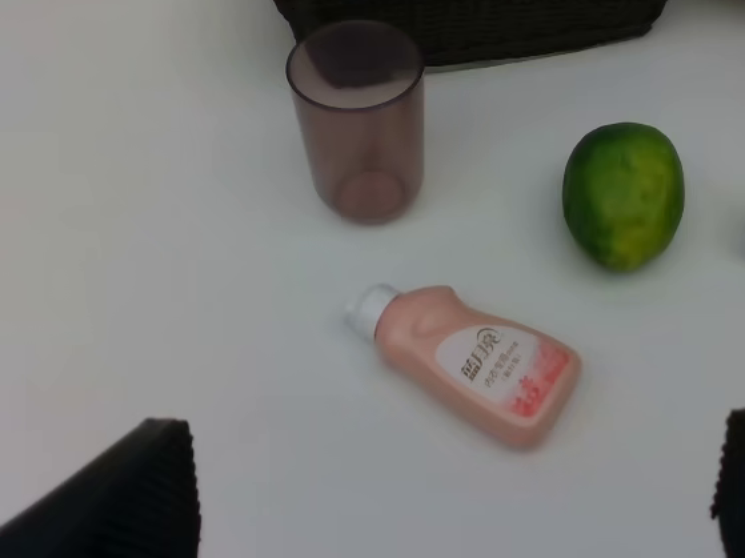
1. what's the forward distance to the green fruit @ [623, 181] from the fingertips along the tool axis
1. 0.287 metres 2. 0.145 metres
1.
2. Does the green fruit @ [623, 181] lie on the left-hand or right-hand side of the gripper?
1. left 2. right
2.
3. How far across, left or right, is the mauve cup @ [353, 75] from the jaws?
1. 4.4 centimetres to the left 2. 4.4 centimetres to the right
1.
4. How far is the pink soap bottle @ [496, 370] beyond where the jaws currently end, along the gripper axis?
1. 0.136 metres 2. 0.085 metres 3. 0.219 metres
3.
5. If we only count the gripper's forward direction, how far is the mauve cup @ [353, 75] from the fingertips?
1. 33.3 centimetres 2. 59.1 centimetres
1.
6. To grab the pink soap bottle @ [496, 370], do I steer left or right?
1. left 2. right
2.
